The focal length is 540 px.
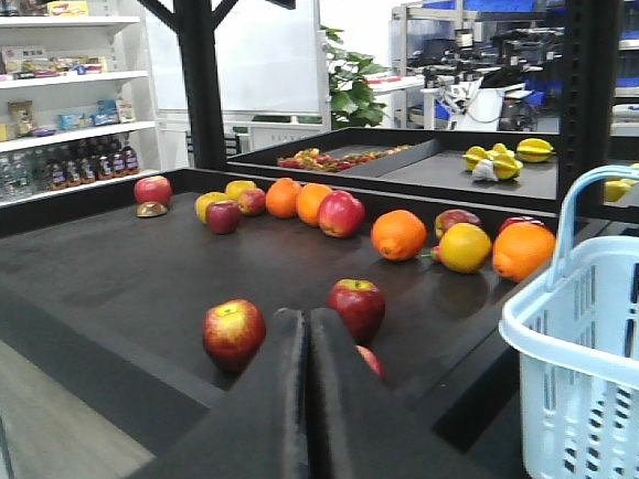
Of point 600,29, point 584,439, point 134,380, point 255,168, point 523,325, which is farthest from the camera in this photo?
point 255,168

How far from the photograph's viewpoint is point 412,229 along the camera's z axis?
953 mm

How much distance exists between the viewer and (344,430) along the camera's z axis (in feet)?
0.243

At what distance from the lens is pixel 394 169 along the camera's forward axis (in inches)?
67.22

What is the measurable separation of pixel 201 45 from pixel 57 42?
2.020 meters

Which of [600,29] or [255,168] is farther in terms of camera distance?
[255,168]

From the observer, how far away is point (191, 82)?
153.7cm

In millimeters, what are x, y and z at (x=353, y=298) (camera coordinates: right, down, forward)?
(42, 74, 682)

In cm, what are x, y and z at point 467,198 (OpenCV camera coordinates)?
(31.1, -8.7, 116.0)

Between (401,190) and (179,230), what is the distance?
1.710 ft

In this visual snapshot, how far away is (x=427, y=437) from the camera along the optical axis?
74mm

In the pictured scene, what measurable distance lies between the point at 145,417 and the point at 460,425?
0.320m

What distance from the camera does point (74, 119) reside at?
313.9 cm

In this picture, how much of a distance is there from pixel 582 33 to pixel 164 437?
832mm

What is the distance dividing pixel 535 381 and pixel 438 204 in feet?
2.236

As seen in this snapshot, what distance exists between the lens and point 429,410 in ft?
1.548

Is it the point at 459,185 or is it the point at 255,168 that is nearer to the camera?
the point at 459,185

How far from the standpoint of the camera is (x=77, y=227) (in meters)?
1.317

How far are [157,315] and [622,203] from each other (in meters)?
0.823

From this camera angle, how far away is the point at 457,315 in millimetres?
777

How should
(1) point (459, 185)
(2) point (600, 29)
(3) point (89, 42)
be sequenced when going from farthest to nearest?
(3) point (89, 42), (1) point (459, 185), (2) point (600, 29)

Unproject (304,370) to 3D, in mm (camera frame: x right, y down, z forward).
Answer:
(-3, 23, 99)

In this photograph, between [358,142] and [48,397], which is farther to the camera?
[358,142]
